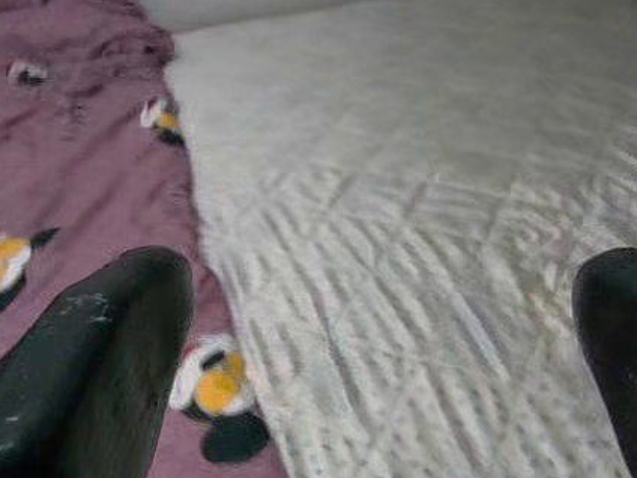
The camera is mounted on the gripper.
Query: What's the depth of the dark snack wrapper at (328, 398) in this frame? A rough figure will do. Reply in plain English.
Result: I can't spot any dark snack wrapper.
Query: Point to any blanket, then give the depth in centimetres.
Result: (14, 215), 75 cm
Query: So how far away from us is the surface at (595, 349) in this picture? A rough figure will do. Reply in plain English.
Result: Roughly 9 cm.
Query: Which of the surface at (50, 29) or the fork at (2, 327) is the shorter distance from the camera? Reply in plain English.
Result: The camera can't see the fork from here.
